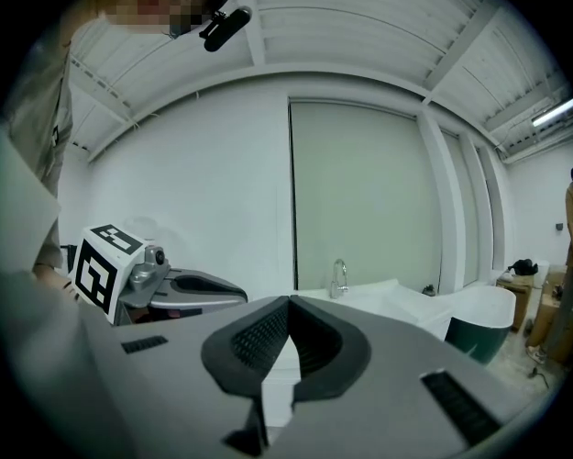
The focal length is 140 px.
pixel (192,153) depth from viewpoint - 87cm
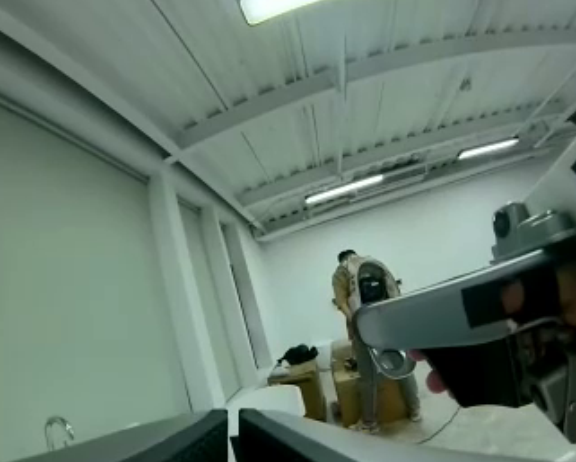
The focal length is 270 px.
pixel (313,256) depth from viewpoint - 496cm
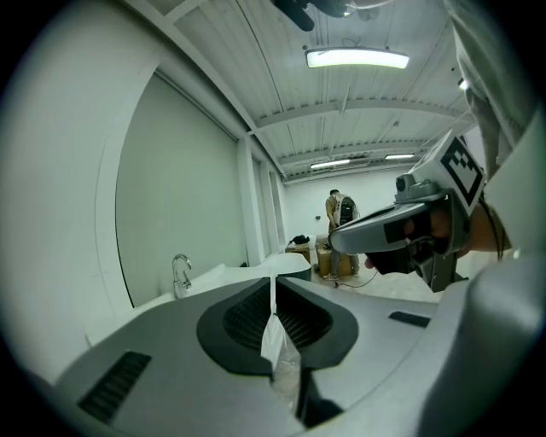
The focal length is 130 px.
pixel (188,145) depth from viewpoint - 95cm
